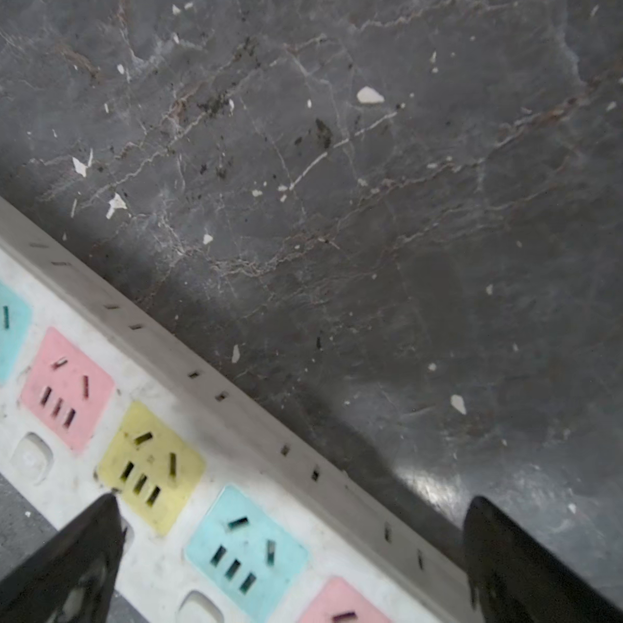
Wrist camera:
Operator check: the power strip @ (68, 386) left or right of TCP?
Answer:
Left
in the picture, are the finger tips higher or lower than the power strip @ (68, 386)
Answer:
Lower
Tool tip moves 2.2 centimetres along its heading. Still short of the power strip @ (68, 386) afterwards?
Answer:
Yes
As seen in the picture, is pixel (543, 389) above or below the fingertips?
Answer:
Above
